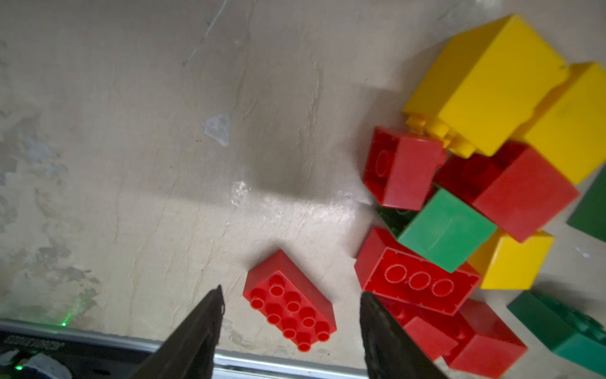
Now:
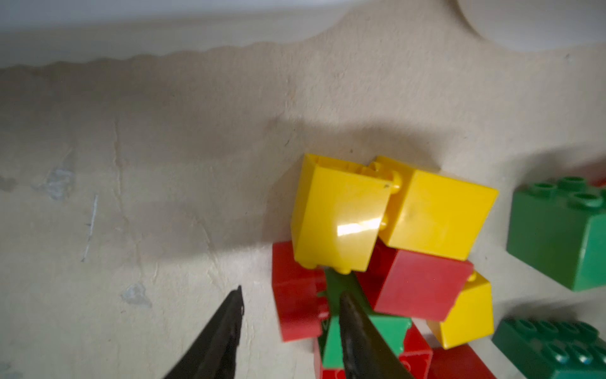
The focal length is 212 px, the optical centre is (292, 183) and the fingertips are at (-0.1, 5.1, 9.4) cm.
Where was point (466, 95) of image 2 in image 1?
out of view
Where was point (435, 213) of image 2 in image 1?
[581, 122]
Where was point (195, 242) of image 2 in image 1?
[303, 91]
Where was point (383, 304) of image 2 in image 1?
[483, 201]
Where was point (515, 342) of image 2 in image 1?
[536, 310]
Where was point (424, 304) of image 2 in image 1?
[519, 216]
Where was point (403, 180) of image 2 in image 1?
[571, 73]
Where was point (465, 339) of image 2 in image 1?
[500, 286]
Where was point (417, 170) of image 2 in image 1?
[595, 63]
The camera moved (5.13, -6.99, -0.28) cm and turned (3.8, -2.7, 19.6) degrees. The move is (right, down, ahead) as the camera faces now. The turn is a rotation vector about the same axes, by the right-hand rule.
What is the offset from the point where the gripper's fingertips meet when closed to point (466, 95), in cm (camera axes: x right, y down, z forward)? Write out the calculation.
Same point in image 1: out of view, so can't triangulate
Depth ≈ 10.6 cm
Right of the camera ≈ 8.8 cm
Down from the camera ≈ -4.1 cm
Offset = (right, down, depth) - fingertips = (8.8, -4.1, 10.6) - (-0.1, 5.1, 9.4) = (8.9, -9.2, 1.2) cm
Between the fingers? no
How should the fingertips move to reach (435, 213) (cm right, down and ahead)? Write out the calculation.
Same point in image 1: (581, 122)
Lens distortion: small
Without the rotation = (581, 122) rotated by (-3.8, 2.7, -19.6) degrees = (564, 36)
Disparity in y = 36 - 213 = -177 px
Pixels from centre = 36 - 183 = -147 px
Depth = (focal length * move down - pixels from centre * move ahead) / disparity = (212 * (-6.99) - (-147) * (-0.28)) / (-177) = (-1481.88 - 41.16) / (-177) = -1523.04 / (-177) = 8.6 cm
Right of the camera = (x - centre x) * depth / focal length = (435 - 292) * 8.6 / 212 = 5.8 cm
Down from the camera = (y - centre y) * depth / focal length = (213 - 183) * 8.6 / 212 = 1.2 cm
Offset = (right, down, depth) - fingertips = (5.8, 1.2, 8.6) - (-0.1, 5.1, 9.4) = (5.9, -3.9, -0.8) cm
Between the fingers? no
